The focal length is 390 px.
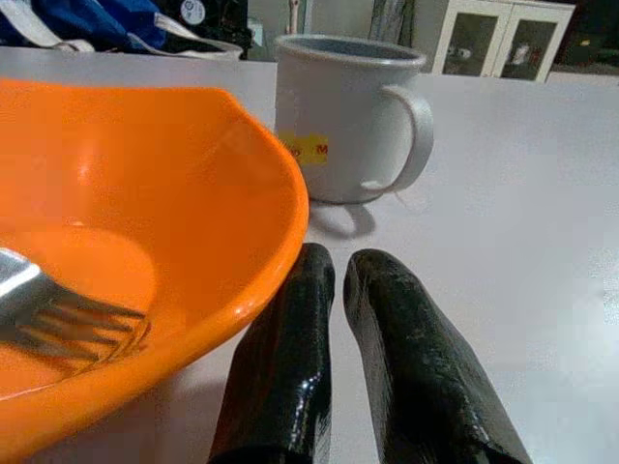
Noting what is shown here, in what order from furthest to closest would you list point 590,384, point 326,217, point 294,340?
point 326,217, point 590,384, point 294,340

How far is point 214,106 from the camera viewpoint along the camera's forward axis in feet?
0.578

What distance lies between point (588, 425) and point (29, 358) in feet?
0.566

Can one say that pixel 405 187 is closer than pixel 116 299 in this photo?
No

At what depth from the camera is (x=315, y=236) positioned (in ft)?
0.659

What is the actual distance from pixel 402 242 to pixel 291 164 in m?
0.094

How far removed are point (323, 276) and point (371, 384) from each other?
0.023 m

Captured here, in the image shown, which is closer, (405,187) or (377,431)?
(377,431)

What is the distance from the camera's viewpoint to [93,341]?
0.127 metres

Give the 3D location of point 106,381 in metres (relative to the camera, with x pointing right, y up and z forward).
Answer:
(-0.032, -0.023, 0.061)

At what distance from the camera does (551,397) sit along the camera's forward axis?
12.8cm

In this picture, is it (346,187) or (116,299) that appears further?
(346,187)

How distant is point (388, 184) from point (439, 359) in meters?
0.171

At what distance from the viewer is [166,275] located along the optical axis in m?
0.153

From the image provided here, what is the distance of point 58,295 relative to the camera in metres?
0.140

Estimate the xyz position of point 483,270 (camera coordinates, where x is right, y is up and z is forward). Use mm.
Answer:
(82, -19, 186)

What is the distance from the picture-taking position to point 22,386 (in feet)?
0.369

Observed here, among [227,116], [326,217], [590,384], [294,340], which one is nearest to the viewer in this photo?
[294,340]

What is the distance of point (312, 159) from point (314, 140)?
0.45 inches

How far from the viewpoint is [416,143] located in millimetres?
186

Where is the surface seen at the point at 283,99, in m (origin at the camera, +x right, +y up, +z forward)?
(-0.014, 0.075, 0.222)

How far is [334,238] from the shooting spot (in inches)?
7.86

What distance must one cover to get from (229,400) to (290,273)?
1.14 inches
